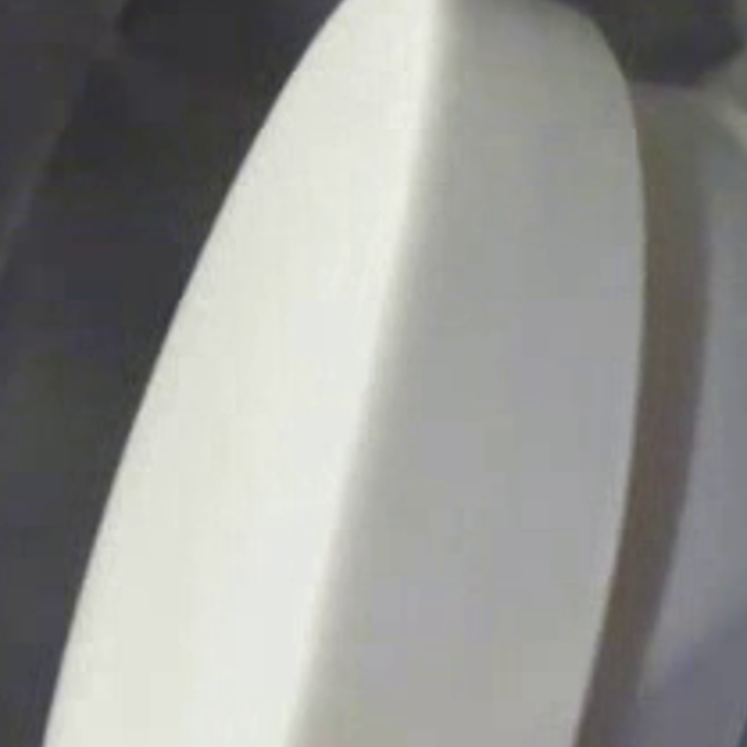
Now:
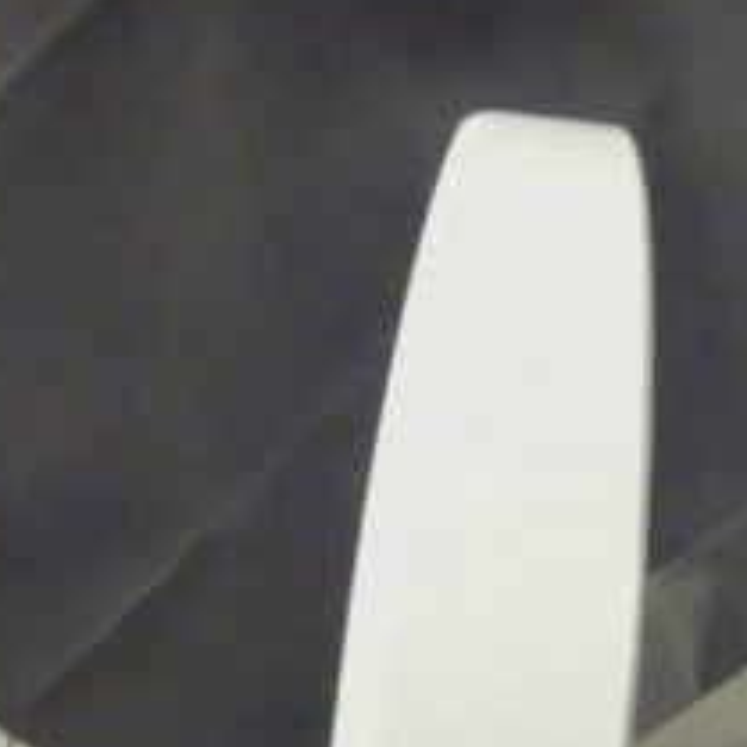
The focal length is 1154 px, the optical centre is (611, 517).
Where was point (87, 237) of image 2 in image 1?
out of view
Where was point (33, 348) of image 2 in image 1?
out of view
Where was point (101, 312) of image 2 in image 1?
out of view
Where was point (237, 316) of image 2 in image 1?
out of view
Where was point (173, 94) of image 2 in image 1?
out of view
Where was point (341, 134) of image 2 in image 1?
out of view
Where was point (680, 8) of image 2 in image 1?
out of view
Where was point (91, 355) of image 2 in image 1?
out of view
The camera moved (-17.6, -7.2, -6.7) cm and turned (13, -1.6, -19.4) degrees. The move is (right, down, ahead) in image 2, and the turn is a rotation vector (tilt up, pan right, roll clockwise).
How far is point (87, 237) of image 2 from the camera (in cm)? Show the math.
In image 1: out of view, so can't triangulate
Depth by eye ≈ 81.4 cm
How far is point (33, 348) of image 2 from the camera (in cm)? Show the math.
In image 1: out of view, so can't triangulate
Depth by eye ≈ 84.4 cm
